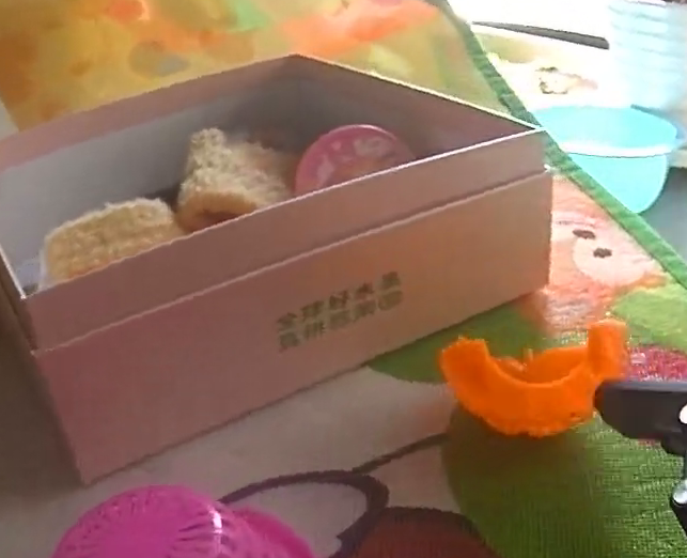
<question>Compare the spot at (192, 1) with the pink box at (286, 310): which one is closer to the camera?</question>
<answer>the pink box at (286, 310)</answer>
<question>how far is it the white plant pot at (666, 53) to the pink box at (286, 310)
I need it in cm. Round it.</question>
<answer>168 centimeters</answer>
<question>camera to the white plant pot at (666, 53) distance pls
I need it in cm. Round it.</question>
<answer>166 centimeters</answer>
